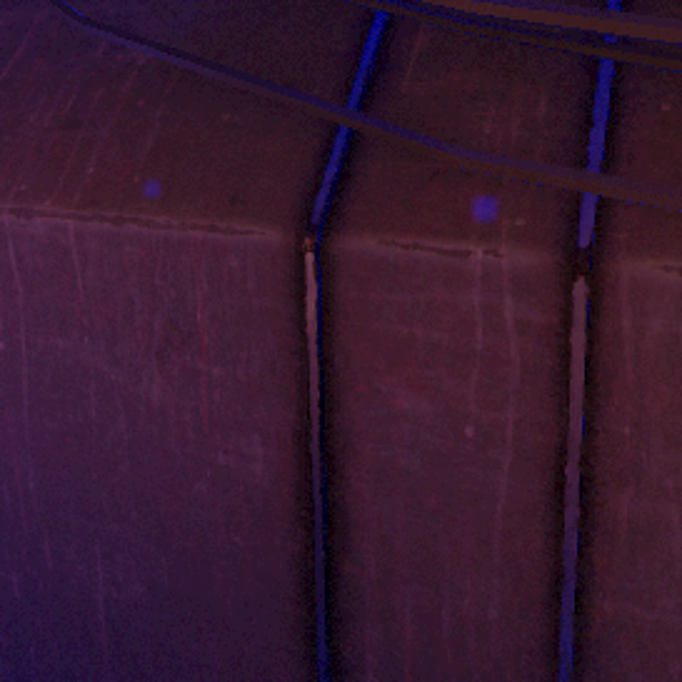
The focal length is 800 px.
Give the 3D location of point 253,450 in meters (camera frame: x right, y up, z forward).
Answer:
(-0.56, -0.64, 5.15)

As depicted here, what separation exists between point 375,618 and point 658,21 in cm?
463

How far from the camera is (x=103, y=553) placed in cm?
601

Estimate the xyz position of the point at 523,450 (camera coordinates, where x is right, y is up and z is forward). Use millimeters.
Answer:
(946, -535, 4448)

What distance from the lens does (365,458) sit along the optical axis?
15.9 feet

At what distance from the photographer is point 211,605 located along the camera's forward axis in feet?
18.9

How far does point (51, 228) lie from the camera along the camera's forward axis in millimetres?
5186

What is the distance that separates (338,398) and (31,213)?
2426mm

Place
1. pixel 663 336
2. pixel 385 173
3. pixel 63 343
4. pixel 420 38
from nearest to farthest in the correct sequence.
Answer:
1. pixel 663 336
2. pixel 385 173
3. pixel 420 38
4. pixel 63 343

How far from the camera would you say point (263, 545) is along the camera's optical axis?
539 centimetres

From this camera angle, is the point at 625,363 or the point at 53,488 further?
the point at 53,488

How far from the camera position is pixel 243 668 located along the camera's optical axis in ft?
19.1

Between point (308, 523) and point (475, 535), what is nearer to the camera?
point (475, 535)

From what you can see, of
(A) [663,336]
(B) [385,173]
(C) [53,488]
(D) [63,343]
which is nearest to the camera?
(A) [663,336]

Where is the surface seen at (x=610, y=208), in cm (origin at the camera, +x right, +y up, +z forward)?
(134, 69, 403)

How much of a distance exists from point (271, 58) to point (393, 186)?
4.88 ft

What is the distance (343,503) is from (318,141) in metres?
2.18

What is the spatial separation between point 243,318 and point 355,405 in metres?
0.84

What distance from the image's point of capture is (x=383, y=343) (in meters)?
4.54

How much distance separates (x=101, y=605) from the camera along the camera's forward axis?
6.20 meters

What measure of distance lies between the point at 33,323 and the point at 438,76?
10.6 feet

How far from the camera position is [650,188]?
1187mm
